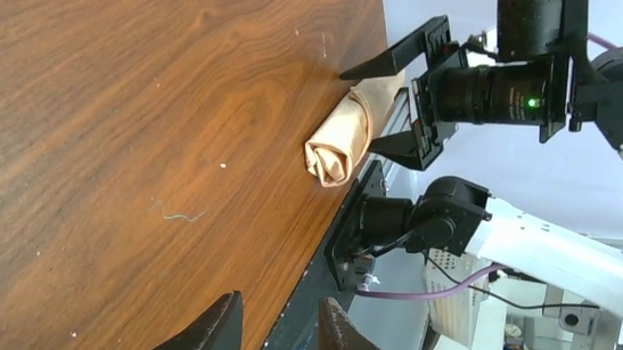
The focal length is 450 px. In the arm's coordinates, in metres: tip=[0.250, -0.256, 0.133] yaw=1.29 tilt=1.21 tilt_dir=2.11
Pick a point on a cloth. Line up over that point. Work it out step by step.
Cloth: pixel (335, 148)
Where the gripper would land: (48, 268)
Gap right in the image ≈ 0.278 m
Gap up in the image ≈ 0.077 m
Image right, in the arm's axes = (cos(yaw), sin(yaw)) = (cos(1.29), sin(1.29)) = (0.277, 0.961)
Image up, in the arm's axes = (-sin(yaw), cos(yaw)) = (-0.961, 0.277)
Move = gap right * image right + gap up * image up = 0.278 * (0.277, 0.961) + 0.077 * (-0.961, 0.277) = (0.003, 0.288) m
Target = tip + move = (0.250, -0.256) + (0.003, 0.288) = (0.253, 0.032) m
Distance to move = sqrt(0.003^2 + 0.288^2) = 0.288 m
Lined up to begin with (within 0.02 m)? 0.288 >= 0.02, so no
